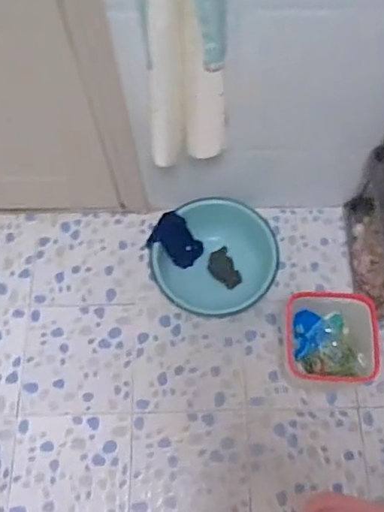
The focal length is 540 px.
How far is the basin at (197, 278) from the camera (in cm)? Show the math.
Edge pixels: (148, 255), (279, 255)
True size ≈ 36.5 cm
Size in pixels = 279 - 148 = 131 px
Distance from the camera = focal length × true size / size in pixels = 540 × 36.5 / 131 = 150.5 cm
